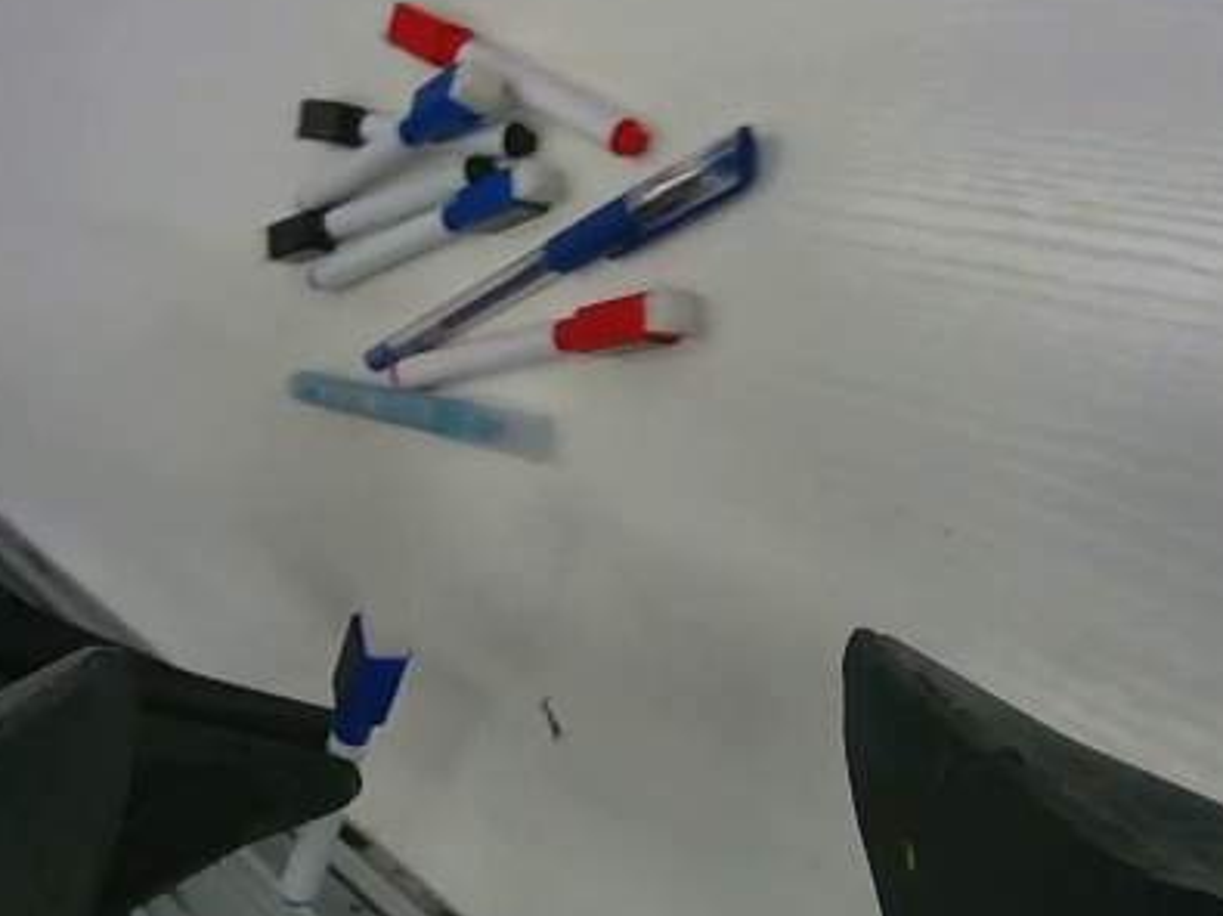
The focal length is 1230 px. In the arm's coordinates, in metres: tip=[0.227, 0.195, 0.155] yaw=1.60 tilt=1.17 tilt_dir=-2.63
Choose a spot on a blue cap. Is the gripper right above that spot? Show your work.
Blue cap: at (369, 676)
Spot straight below the gripper: (1000, 636)
Error right in the picture ≈ -0.102 m
Error up in the picture ≈ -0.007 m
Picture right, in the arm's axes = (cos(yaw), sin(yaw)) = (cos(1.60), sin(1.60)) = (-0.029, 1.000)
Picture up, in the arm's axes = (-sin(yaw), cos(yaw)) = (-1.000, -0.029)
Move = error right × picture right + error up × picture up = -0.102 × (-0.029, 1.000) + (-0.007) × (-1.000, -0.029) = (0.010, -0.102) m
Goal = tip + move = (0.227, 0.195) + (0.010, -0.102) = (0.237, 0.093) m
Distance to move = √(0.010² + (-0.102)²) = 0.102 m
Lined up (within 0.02 m)? 0.102 ≥ 0.02, so no
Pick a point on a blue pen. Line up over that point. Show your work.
Blue pen: at (704, 181)
Spot straight below the gripper: (1000, 636)
Error right in the picture ≈ -0.058 m
Error up in the picture ≈ 0.103 m
Picture right, in the arm's axes = (cos(yaw), sin(yaw)) = (cos(1.60), sin(1.60)) = (-0.029, 1.000)
Picture up, in the arm's axes = (-sin(yaw), cos(yaw)) = (-1.000, -0.029)
Move = error right × picture right + error up × picture up = -0.058 × (-0.029, 1.000) + 0.103 × (-1.000, -0.029) = (-0.101, -0.061) m
Goal = tip + move = (0.227, 0.195) + (-0.101, -0.061) = (0.126, 0.134) m
Distance to move = √((-0.101)² + (-0.061)²) = 0.118 m
Lined up to begin with (within 0.02 m)? 0.118 ≥ 0.02, so no
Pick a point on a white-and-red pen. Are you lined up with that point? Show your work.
White-and-red pen: at (651, 320)
Spot straight below the gripper: (1000, 636)
Error right in the picture ≈ -0.073 m
Error up in the picture ≈ 0.073 m
Picture right, in the arm's axes = (cos(yaw), sin(yaw)) = (cos(1.60), sin(1.60)) = (-0.029, 1.000)
Picture up, in the arm's axes = (-sin(yaw), cos(yaw)) = (-1.000, -0.029)
Move = error right × picture right + error up × picture up = -0.073 × (-0.029, 1.000) + 0.073 × (-1.000, -0.029) = (-0.071, -0.075) m
Goal = tip + move = (0.227, 0.195) + (-0.071, -0.075) = (0.156, 0.120) m
Distance to move = √((-0.071)² + (-0.075)²) = 0.103 m
Lined up (within 0.02 m)? 0.103 ≥ 0.02, so no
